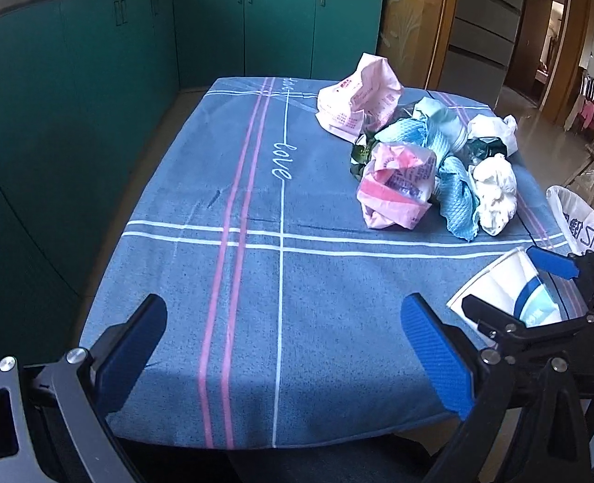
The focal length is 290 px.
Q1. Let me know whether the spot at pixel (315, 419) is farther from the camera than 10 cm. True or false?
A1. true

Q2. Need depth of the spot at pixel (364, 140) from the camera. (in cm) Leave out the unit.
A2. 28.1

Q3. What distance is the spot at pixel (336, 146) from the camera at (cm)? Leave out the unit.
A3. 32.9

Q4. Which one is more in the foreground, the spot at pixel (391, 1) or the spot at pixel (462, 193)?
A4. spot at pixel (462, 193)

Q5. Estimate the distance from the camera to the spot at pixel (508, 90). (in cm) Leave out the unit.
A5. 295.2

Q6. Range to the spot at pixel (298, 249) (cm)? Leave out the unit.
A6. 22.2

